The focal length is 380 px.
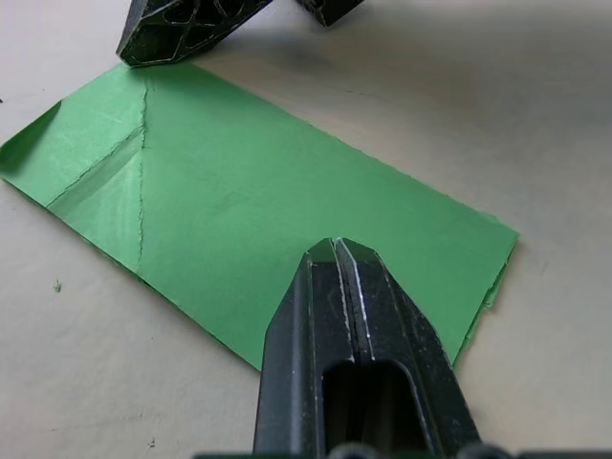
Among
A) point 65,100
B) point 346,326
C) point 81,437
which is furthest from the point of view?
point 65,100

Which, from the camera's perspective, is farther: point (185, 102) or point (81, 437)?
point (185, 102)

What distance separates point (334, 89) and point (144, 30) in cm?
6.7

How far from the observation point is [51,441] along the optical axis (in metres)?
0.082

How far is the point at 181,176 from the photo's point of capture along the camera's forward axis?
0.110 metres

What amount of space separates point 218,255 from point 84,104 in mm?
77

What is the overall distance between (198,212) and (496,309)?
3.25 inches

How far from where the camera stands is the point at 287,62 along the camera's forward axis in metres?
0.143

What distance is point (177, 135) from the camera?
0.118 m

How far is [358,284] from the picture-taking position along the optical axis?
71 mm

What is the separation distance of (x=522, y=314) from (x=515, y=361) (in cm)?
1.2

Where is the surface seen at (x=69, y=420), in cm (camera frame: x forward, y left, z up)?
(8.4, 5.4, -4.3)

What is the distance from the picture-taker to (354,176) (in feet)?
0.375

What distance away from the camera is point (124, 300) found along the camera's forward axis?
9.7 cm

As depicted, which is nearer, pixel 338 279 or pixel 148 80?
pixel 338 279

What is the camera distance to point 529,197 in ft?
0.369

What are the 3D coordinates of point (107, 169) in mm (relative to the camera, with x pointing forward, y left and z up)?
(111, 59, 17)

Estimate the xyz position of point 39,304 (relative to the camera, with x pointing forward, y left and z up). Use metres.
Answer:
(0.096, 0.069, -0.020)

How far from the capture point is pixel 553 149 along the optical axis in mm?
123

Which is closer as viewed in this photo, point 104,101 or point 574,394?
point 574,394

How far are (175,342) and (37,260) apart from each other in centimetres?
4.7

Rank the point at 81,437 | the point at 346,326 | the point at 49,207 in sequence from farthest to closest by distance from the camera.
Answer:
the point at 49,207 > the point at 81,437 > the point at 346,326

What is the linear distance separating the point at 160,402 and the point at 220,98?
9.5 cm
